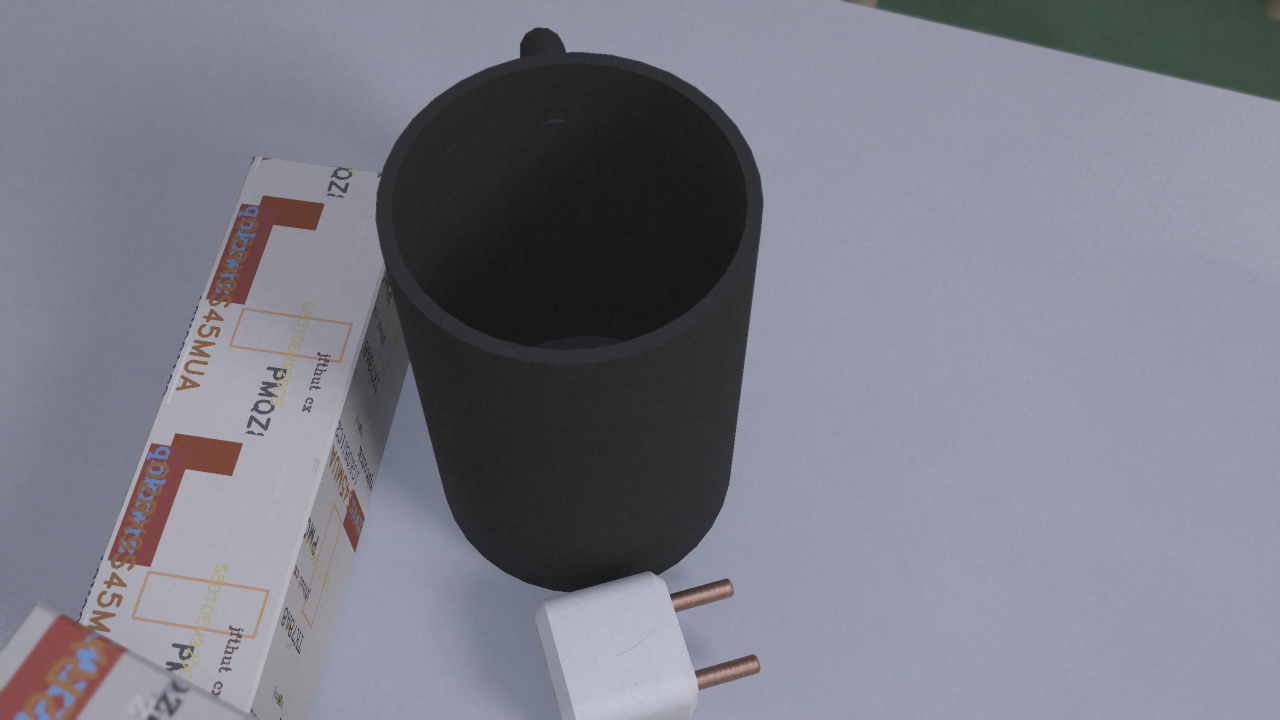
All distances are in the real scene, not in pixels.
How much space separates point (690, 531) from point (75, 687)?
192 millimetres

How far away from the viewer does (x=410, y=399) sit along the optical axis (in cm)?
37.6

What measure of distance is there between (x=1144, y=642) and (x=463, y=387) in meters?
0.177

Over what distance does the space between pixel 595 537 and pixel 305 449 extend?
2.60 inches

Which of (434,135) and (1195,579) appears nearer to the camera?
(434,135)

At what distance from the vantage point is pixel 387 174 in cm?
27.8

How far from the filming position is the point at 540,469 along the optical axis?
0.294m

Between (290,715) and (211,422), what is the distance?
0.066 metres

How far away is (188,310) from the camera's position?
390 millimetres

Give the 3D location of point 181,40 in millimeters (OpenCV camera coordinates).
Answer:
(-138, -96, 439)

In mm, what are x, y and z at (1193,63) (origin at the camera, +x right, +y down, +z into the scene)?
(574, -308, 1518)

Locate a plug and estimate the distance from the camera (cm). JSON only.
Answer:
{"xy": [628, 650], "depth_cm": 31.9}

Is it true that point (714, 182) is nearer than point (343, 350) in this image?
Yes

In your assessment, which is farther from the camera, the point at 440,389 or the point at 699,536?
the point at 699,536

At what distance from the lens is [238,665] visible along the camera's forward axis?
294 mm

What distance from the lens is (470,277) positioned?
336mm

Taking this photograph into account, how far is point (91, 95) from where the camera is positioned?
0.428 metres

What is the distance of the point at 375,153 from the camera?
41.7 cm
